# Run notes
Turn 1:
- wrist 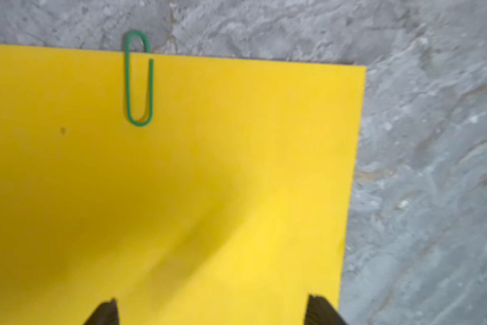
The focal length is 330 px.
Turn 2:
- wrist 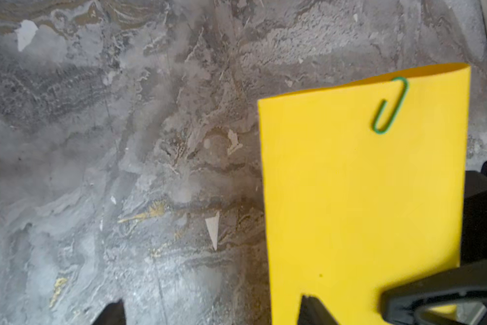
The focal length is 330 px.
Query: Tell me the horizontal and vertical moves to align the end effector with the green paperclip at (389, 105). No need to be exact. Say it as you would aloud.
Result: Right: seventy millimetres / up: thirty-six millimetres
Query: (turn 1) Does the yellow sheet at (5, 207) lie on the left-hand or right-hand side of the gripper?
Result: Left
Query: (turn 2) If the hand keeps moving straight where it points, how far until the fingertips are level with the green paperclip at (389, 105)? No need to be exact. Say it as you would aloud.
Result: Fifty-eight millimetres
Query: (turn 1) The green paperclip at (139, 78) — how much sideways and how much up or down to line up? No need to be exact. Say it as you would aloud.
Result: Left: twenty-three millimetres / up: fifty-three millimetres
